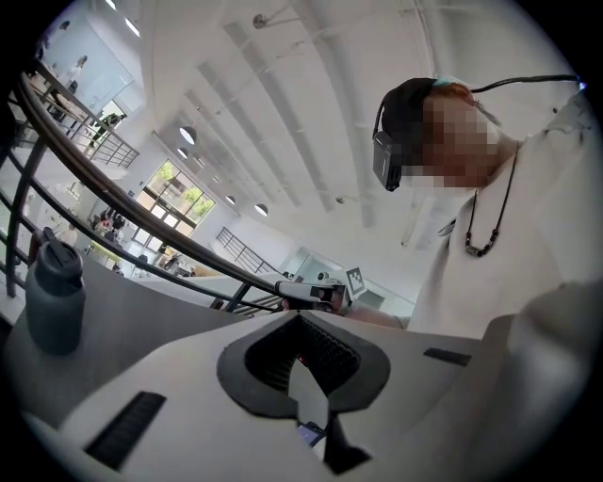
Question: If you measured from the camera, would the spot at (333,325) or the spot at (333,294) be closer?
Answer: The spot at (333,325)

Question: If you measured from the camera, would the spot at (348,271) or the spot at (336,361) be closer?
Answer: The spot at (336,361)

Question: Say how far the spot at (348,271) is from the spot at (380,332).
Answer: Roughly 9.1 in

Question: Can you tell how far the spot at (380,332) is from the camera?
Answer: Roughly 2.6 in

